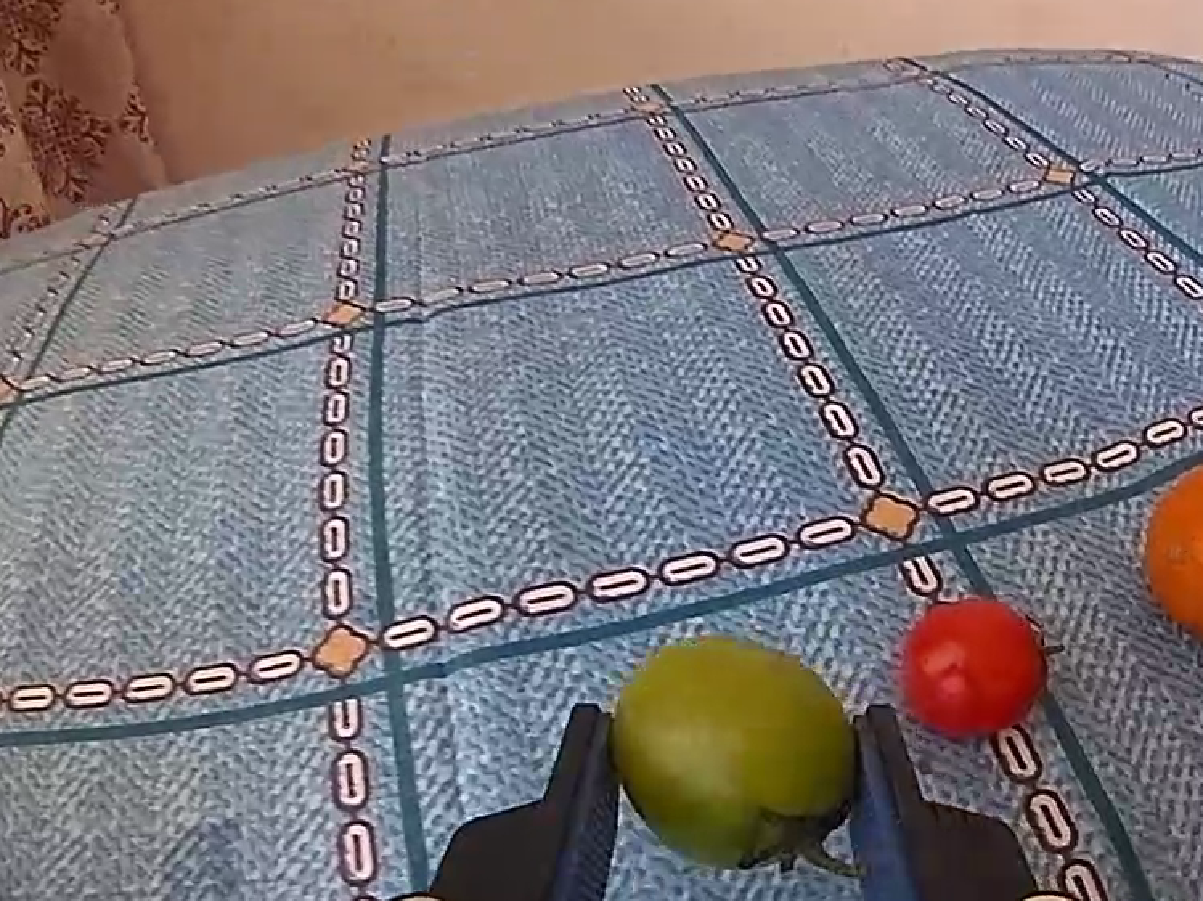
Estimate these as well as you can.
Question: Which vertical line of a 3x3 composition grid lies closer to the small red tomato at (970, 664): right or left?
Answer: Right.

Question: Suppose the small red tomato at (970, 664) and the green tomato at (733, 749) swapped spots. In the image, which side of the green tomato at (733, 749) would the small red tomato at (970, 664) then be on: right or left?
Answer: Left.

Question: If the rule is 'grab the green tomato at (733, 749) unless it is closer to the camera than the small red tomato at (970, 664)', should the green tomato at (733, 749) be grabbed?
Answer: No.

